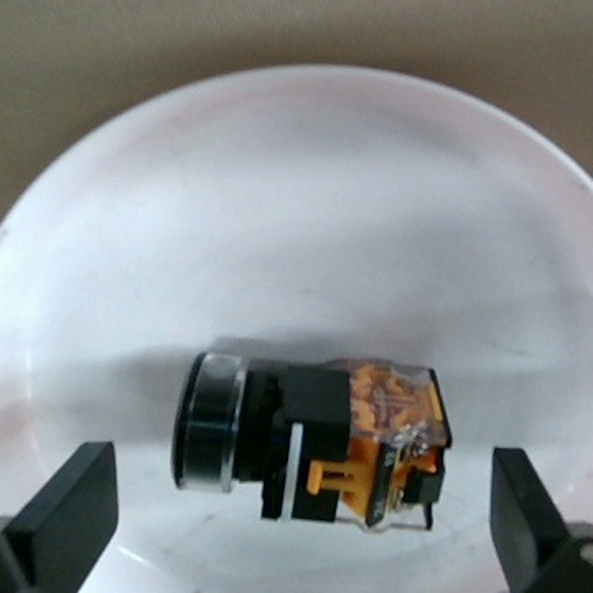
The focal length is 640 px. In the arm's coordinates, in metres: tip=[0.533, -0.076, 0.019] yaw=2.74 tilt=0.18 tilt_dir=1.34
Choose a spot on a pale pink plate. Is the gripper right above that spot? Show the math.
Pale pink plate: at (315, 213)
Spot straight below the gripper: (309, 462)
Gap right in the picture ≈ 0.003 m
Gap up in the picture ≈ 0.061 m
Picture right, in the arm's axes = (cos(yaw), sin(yaw)) = (cos(2.74), sin(2.74)) = (-0.920, 0.391)
Picture up, in the arm's axes = (-sin(yaw), cos(yaw)) = (-0.391, -0.920)
Move = gap right * picture right + gap up * picture up = 0.003 * (-0.920, 0.391) + 0.061 * (-0.391, -0.920) = (-0.027, -0.055) m
New position = tip + move = (0.533, -0.076) + (-0.027, -0.055) = (0.506, -0.131) m
Length of the move = sqrt((-0.027)^2 + (-0.055)^2) = 0.061 m
Lined up (within 0.02 m)? 0.061 >= 0.02, so no
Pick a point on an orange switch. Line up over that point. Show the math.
Orange switch: at (315, 442)
Spot straight below the gripper: (309, 462)
Gap right in the picture ≈ 0.003 m
Gap up in the picture ≈ 0.012 m
Picture right, in the arm's axes = (cos(yaw), sin(yaw)) = (cos(2.74), sin(2.74)) = (-0.920, 0.391)
Picture up, in the arm's axes = (-sin(yaw), cos(yaw)) = (-0.391, -0.920)
Move = gap right * picture right + gap up * picture up = 0.003 * (-0.920, 0.391) + 0.012 * (-0.391, -0.920) = (-0.007, -0.010) m
New position = tip + move = (0.533, -0.076) + (-0.007, -0.010) = (0.526, -0.086) m
Length of the move = sqrt((-0.007)^2 + (-0.010)^2) = 0.012 m
Lined up to begin with (within 0.02 m)? 0.012 < 0.02, so yes
